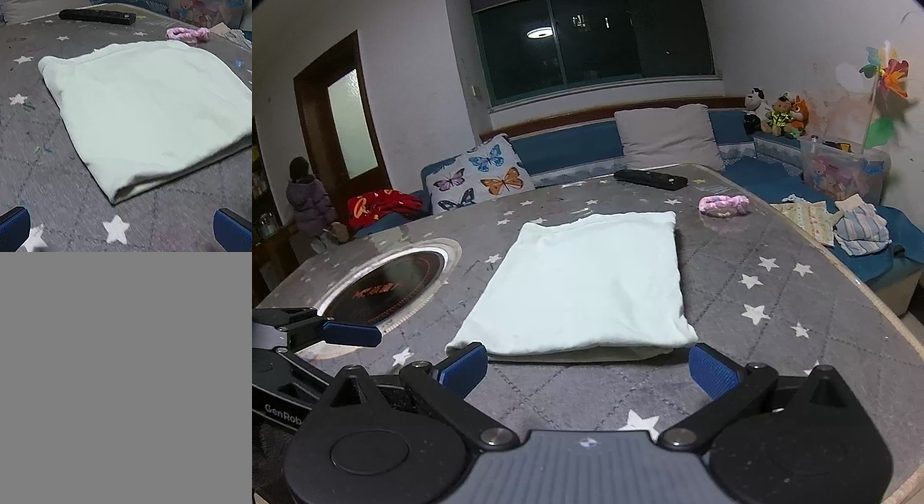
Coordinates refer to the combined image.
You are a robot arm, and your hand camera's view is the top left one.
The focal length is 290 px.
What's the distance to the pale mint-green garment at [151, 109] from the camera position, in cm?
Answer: About 26.7 cm.
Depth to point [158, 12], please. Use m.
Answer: About 1.705 m.
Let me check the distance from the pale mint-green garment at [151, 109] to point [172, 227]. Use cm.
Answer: About 11.7 cm.
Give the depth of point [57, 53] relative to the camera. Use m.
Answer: About 0.421 m.
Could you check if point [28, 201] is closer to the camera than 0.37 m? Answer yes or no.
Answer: Yes.
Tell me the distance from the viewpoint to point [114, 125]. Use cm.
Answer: About 25.7 cm.
